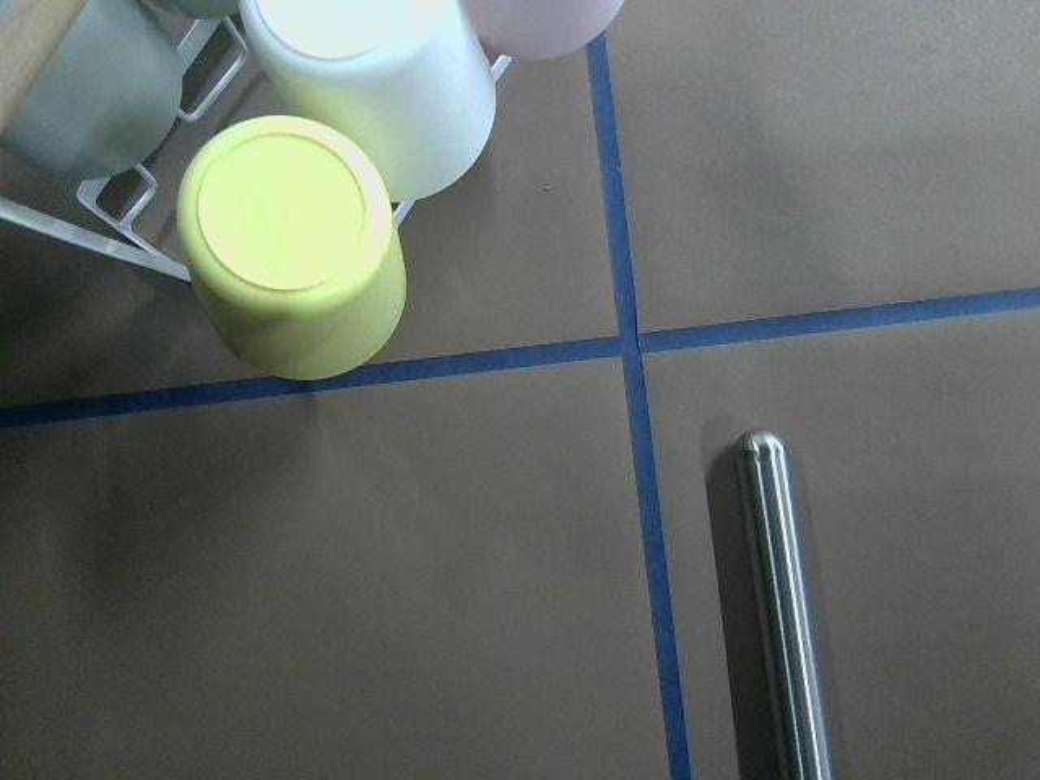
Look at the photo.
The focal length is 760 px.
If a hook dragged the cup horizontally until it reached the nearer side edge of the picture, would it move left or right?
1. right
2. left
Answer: 2
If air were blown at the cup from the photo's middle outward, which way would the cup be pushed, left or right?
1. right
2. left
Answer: 2
